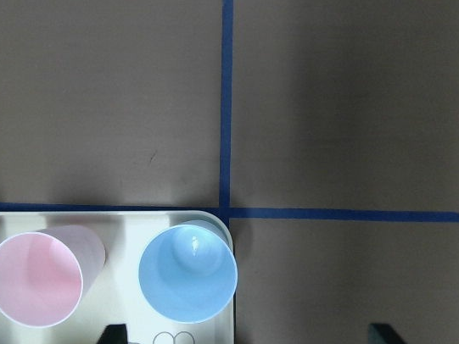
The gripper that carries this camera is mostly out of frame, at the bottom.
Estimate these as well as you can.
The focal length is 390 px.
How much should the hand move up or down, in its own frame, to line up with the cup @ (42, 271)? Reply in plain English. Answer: Shift 3.0 cm down.
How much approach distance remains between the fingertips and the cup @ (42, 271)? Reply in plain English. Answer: 17.2 cm in the pointing direction.
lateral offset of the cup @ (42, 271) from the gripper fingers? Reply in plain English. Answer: For the cup @ (42, 271): 16.4 cm left.
